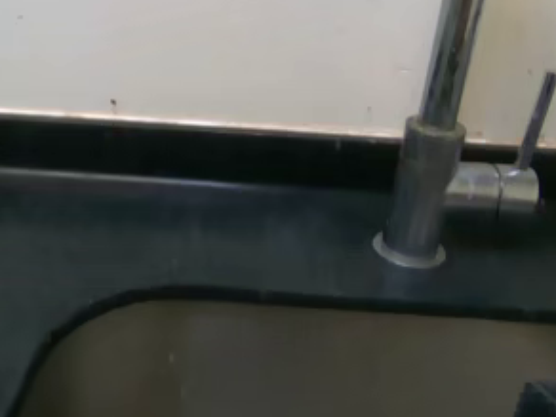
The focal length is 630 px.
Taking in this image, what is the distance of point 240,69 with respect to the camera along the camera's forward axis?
1.559 feet

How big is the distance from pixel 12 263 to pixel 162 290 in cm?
9.9

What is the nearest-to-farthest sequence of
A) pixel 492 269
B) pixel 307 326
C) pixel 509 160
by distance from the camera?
1. pixel 307 326
2. pixel 492 269
3. pixel 509 160

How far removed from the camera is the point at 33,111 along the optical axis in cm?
48.1

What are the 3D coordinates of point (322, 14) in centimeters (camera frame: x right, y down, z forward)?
(3.2, -14.3, 45.9)

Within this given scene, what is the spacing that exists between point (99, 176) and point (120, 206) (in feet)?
0.171

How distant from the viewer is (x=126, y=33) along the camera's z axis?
1.499 feet

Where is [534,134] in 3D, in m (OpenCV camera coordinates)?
(0.162, -0.048, 0.415)

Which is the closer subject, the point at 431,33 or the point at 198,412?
the point at 198,412

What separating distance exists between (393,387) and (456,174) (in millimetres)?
146

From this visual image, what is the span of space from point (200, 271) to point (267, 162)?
0.131 meters

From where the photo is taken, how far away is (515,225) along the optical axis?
0.493 m

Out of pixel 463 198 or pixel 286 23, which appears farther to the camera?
pixel 286 23

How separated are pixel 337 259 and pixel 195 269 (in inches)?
3.84

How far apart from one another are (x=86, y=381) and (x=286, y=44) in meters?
0.276

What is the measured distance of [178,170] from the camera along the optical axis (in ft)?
1.632

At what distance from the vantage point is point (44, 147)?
1.588ft

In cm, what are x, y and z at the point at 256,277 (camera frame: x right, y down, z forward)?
(-1.5, 4.3, 40.2)

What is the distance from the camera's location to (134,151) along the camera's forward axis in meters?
0.488

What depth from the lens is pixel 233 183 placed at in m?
0.503

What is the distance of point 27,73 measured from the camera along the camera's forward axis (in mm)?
468

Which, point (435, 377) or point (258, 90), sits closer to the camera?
point (435, 377)

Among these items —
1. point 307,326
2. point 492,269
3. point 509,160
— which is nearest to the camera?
point 307,326
